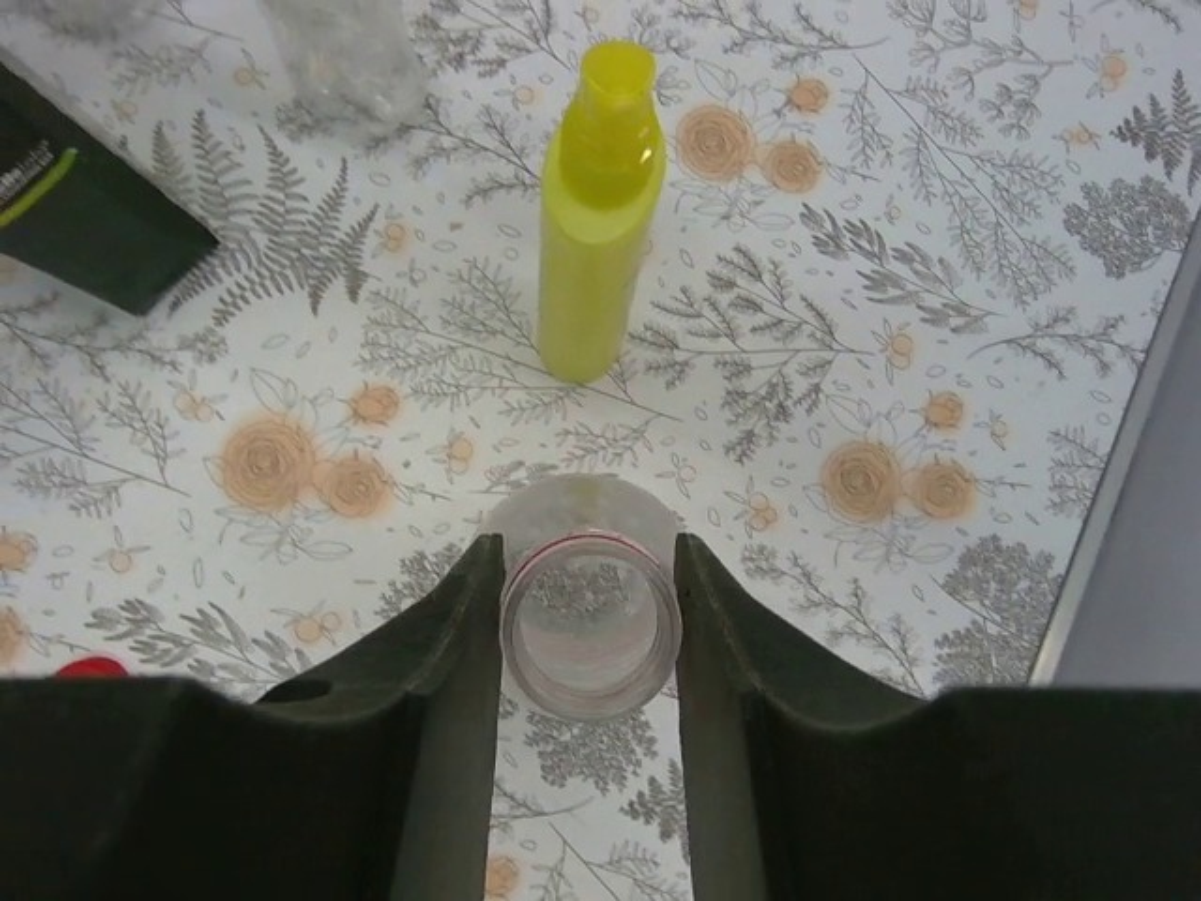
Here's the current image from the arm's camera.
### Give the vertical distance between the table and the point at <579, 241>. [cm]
16.4

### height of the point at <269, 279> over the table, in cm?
0.0

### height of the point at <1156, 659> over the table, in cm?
2.2

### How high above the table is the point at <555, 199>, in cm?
16.7

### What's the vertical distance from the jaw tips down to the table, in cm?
19.6

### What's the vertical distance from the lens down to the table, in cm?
34.6

